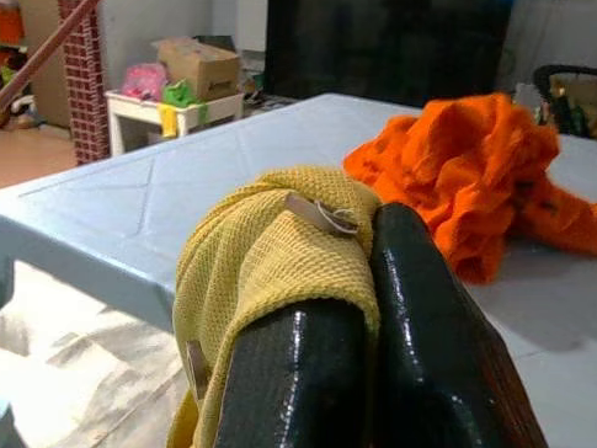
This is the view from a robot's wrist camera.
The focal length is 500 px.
The picture puts the point at (328,198) at a depth of 8.5cm.
The point at (134,255) appears at a camera distance of 38.3cm.
Measured in 3D, the distance from the point at (328,198) to the point at (533,140) is 33.3cm.
The estimated distance from the point at (134,255) to the point at (410,294) is 34.7cm.
Along the camera's viewing axis, the point at (584,334) is 34.5cm out.
The distance from the camera to the point at (227,270) is 8.6cm.
The point at (522,313) appears at a camera distance of 35.8cm.
